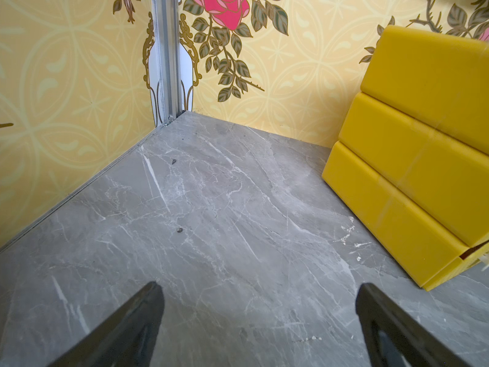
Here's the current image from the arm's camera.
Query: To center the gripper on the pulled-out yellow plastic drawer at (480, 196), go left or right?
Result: I'd say right.
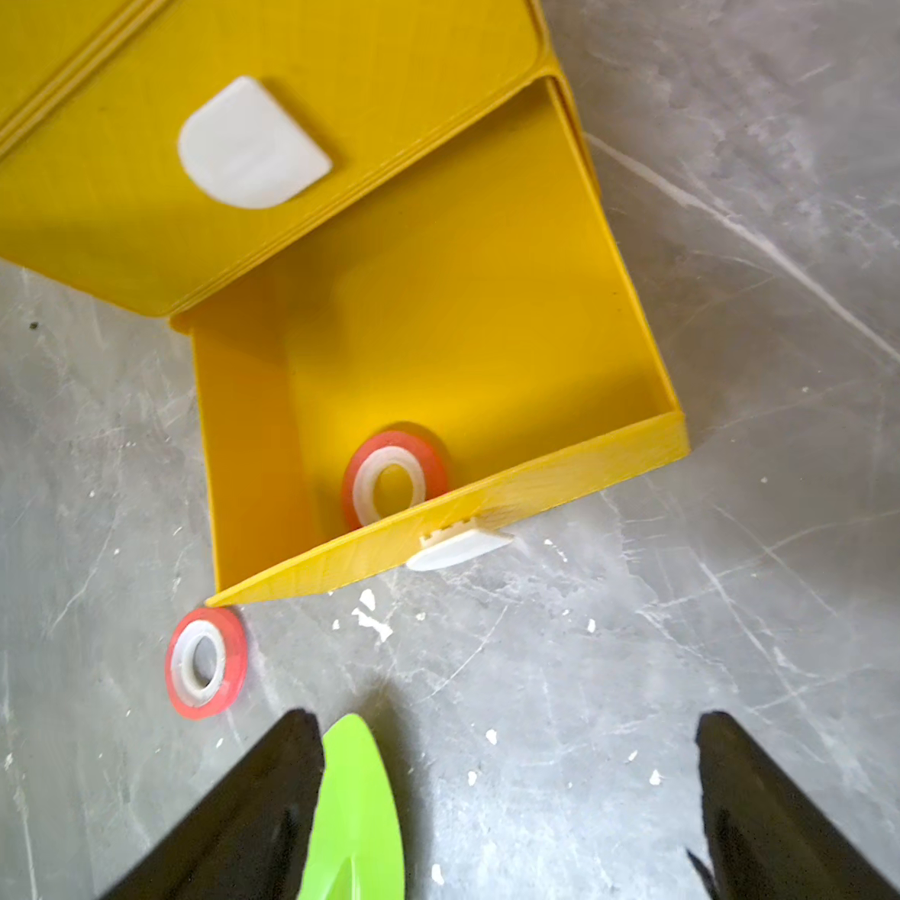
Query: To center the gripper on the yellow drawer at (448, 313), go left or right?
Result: I'd say left.
